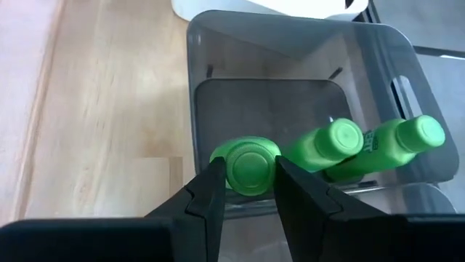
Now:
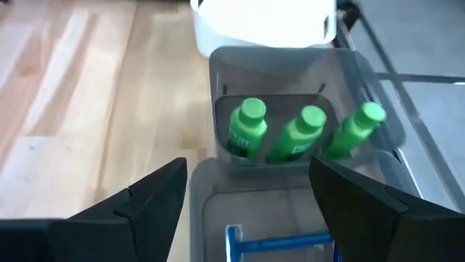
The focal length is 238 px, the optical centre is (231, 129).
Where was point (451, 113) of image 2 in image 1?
[431, 87]
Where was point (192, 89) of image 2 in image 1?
[164, 67]
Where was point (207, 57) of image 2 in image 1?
[186, 19]
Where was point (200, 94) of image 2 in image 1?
[175, 72]
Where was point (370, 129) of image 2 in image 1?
[414, 153]
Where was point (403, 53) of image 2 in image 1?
[395, 21]
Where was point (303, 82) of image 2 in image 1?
[312, 64]
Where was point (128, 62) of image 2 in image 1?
[69, 20]
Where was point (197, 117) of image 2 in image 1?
[170, 108]
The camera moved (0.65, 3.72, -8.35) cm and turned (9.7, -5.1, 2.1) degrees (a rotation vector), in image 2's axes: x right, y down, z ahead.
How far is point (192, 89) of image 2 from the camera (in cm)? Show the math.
Same point in image 1: (164, 67)
Lens distortion: small
Corrected for the turn = (164, 67) rotated by (-9.7, 5.1, -2.1) degrees = (187, 111)
Shift in y = 111 - 89 = 22 px
Pixels from centre = 111 - 129 = -18 px
Depth = (focal length * move down - pixels from centre * move ahead) / shift = (238 * 3.72 - (-18) * (-8.35)) / 22 = (885.36 - 150.3) / 22 = 735.06 / 22 = 33.4 cm
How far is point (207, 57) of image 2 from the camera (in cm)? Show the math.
Same point in image 1: (186, 19)
Lens distortion: small
Corrected for the turn = (186, 19) rotated by (-9.7, 5.1, -2.1) degrees = (207, 67)
Shift in y = 67 - 57 = 10 px
Pixels from centre = 67 - 129 = -62 px
Depth = (focal length * move down - pixels from centre * move ahead) / shift = (238 * 3.72 - (-62) * (-8.35)) / 10 = (885.36 - 517.7) / 10 = 367.66 / 10 = 36.8 cm
